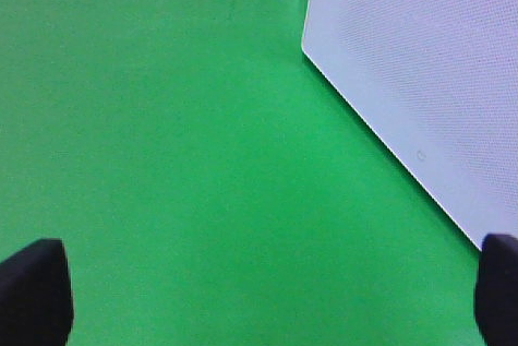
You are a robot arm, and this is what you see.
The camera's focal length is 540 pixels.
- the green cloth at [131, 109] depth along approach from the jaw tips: 14.3 inches
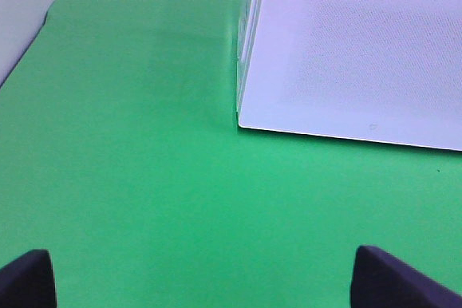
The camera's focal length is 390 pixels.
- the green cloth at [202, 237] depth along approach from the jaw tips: 11.1 inches
